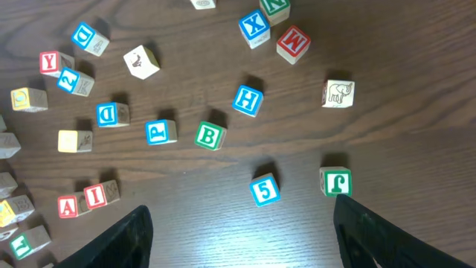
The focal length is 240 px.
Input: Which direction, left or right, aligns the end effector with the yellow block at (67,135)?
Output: Left.
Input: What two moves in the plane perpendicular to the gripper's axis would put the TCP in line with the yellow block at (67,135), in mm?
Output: Left: 237 mm / down: 71 mm.
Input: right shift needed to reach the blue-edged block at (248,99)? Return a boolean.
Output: True
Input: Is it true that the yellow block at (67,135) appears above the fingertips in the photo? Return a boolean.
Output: True.
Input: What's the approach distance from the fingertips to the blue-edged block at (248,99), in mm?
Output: 216 mm.
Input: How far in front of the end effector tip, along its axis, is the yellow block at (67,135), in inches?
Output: 9.1 in.
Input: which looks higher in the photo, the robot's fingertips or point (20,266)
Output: The robot's fingertips.
